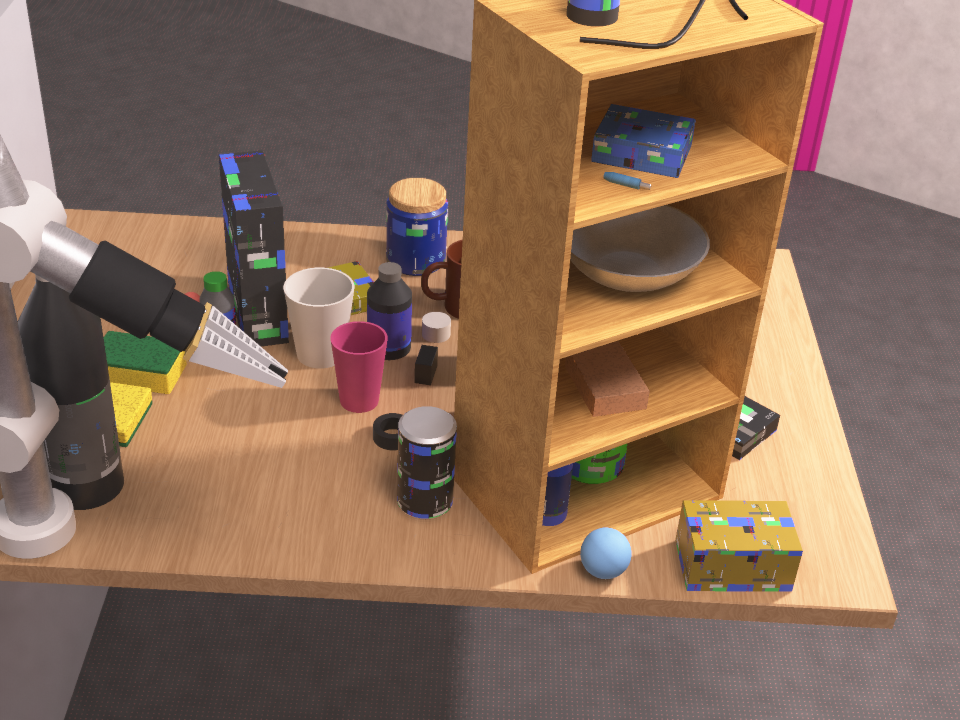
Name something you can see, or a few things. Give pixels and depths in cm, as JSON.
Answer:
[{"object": "box", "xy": [737, 546], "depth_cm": 145.8}]

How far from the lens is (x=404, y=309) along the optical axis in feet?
5.79

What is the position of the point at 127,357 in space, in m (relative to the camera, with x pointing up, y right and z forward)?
(0.003, -0.452, 1.718)

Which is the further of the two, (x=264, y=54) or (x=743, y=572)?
(x=264, y=54)

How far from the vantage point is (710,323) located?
5.020ft

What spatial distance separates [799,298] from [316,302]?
0.71 m

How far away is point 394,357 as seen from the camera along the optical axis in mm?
1804

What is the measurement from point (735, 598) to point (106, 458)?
0.72 metres

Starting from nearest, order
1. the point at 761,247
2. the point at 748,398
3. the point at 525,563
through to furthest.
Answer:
the point at 761,247 → the point at 525,563 → the point at 748,398

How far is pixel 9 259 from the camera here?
3.942ft

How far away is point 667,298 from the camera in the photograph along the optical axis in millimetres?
1409

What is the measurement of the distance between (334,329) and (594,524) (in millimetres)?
410

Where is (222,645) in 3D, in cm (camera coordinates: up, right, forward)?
(-51.5, -46.5, 242.0)

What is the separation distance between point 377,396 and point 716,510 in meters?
0.47

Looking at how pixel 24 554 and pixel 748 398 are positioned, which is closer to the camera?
pixel 24 554

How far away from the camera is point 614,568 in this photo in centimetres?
146.7

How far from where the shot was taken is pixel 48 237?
121.4cm

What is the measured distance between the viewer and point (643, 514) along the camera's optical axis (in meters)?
1.58
